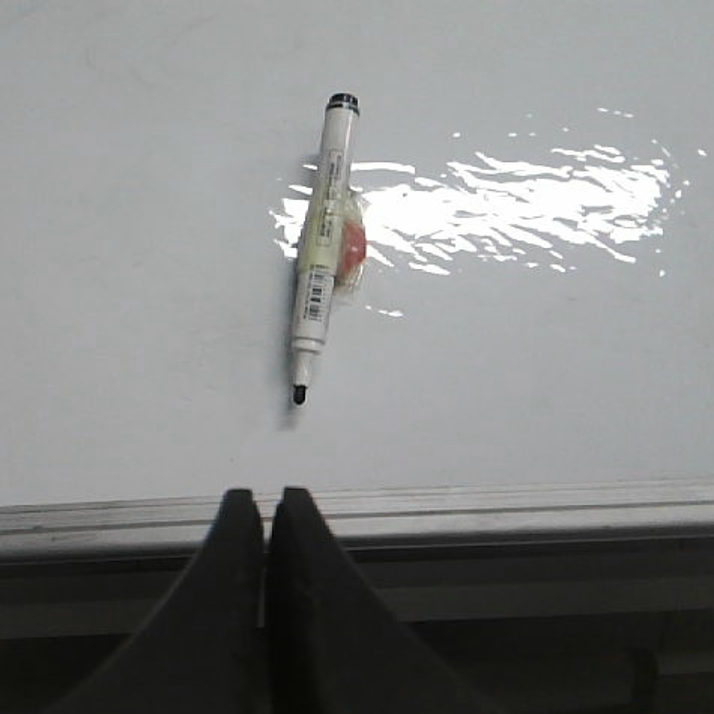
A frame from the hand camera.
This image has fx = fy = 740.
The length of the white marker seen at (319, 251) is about 14 cm.
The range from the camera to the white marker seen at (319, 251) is 31 cm.
